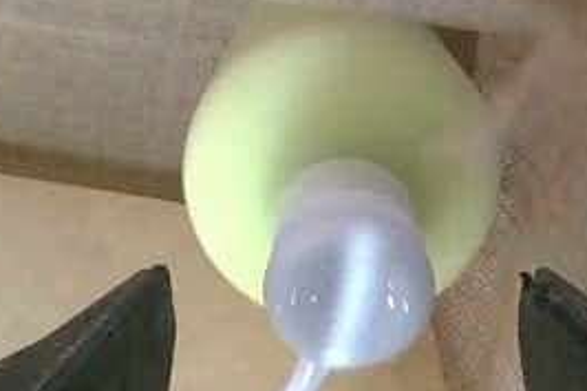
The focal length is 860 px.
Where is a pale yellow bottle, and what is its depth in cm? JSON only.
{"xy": [367, 109], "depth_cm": 16.3}
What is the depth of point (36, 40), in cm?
29.6
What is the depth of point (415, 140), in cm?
16.3
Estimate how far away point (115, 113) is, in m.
0.307
